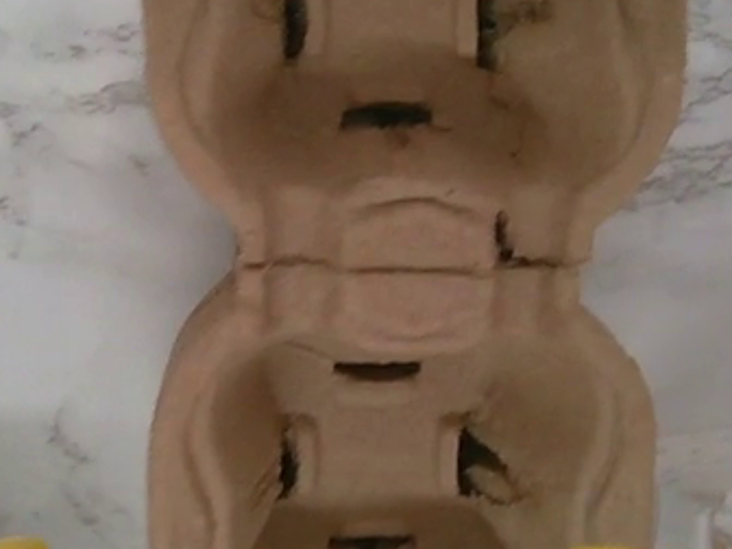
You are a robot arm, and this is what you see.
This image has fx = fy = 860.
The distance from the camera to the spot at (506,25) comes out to 20.1 centimetres.
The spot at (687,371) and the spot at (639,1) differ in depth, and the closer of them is the spot at (639,1).
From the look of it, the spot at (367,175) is 17.4 centimetres from the camera.
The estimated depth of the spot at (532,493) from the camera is 20.3 centimetres.
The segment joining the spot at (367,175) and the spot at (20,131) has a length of 11.7 centimetres.
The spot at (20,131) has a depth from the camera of 23.5 centimetres.
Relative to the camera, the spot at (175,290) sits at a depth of 24.8 centimetres.
